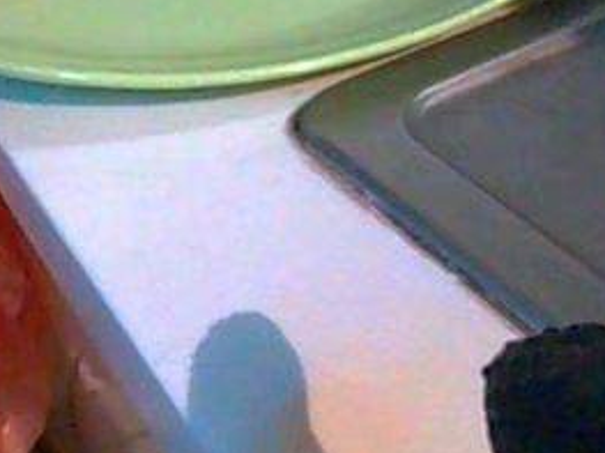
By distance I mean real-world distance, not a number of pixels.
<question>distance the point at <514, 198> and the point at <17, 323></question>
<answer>Around 29.9 cm.</answer>
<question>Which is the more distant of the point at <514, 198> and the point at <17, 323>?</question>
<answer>The point at <17, 323> is the more distant one.</answer>
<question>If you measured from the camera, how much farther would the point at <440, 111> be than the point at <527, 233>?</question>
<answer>3.4 cm farther.</answer>
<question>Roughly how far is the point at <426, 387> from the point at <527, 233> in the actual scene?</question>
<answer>Estimated: 4.6 cm.</answer>
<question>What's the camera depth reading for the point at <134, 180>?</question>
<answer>Close to 23.8 cm.</answer>
